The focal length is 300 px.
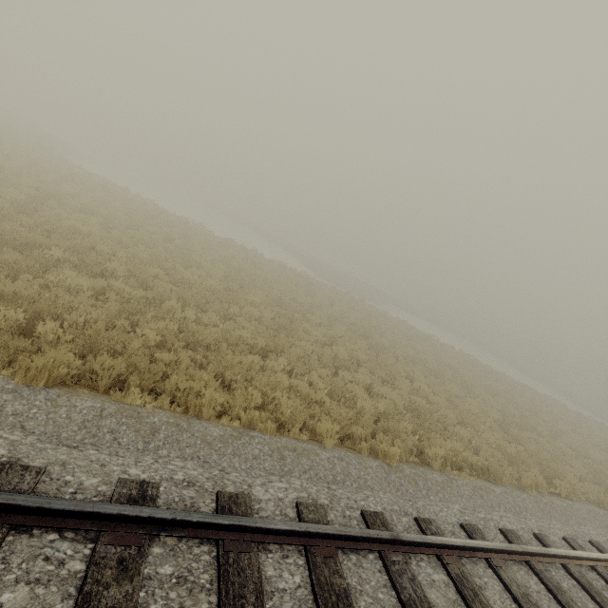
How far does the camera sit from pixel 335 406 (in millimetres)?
7633

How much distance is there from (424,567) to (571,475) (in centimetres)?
1037

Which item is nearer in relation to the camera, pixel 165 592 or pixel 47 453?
pixel 165 592

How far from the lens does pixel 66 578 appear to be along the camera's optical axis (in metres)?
2.36

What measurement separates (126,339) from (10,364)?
182 centimetres

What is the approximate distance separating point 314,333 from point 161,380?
737 centimetres

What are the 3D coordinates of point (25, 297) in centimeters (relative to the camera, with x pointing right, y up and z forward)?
(-542, 12, 591)

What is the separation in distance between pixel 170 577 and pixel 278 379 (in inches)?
192

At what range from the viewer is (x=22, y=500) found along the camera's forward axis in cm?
248

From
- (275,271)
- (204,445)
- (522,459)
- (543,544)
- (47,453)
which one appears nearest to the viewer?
(47,453)

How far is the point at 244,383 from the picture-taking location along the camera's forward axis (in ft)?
21.9

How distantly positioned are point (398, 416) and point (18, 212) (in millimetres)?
13816

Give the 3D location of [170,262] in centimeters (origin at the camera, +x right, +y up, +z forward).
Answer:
(-569, 176, 1295)

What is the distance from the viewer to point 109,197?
58.4ft

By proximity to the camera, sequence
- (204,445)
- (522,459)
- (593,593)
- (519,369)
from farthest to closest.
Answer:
(519,369) > (522,459) > (593,593) > (204,445)

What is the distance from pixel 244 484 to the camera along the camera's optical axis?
12.9 ft

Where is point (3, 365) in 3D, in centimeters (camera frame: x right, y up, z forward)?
(-443, -90, 448)

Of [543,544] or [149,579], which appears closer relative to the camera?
[149,579]

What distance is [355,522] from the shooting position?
4.22 m

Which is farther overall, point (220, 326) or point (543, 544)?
point (220, 326)

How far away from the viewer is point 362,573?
3.56m

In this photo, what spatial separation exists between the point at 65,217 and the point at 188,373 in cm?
938

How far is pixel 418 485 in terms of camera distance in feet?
19.6
